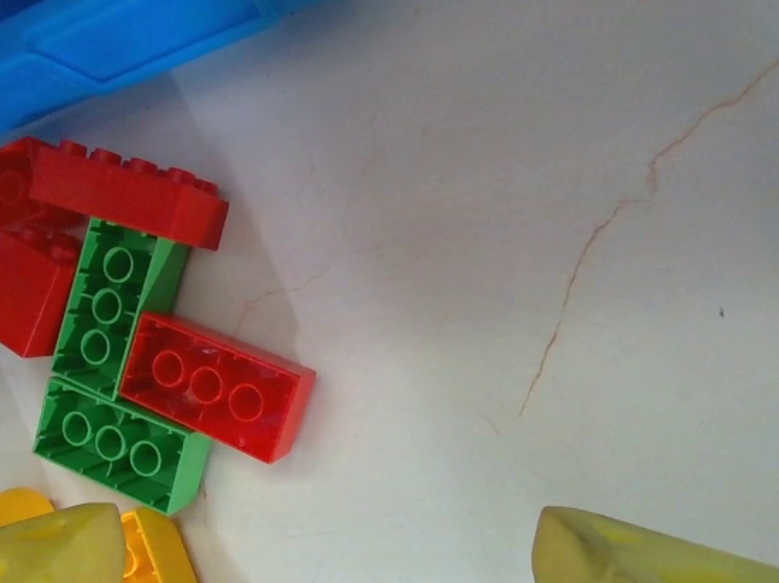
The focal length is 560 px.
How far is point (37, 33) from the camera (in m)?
0.169
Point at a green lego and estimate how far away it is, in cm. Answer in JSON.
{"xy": [124, 447], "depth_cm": 20.2}
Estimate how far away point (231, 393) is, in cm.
18.8
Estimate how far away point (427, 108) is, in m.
0.188
